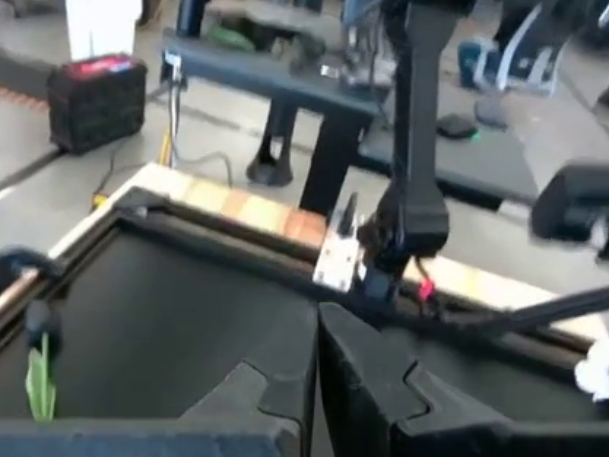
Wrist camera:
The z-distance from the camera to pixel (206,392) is 47.2 centimeters.
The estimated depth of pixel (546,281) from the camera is 231.7 centimeters.
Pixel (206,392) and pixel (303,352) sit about 43.2 centimeters from each other.
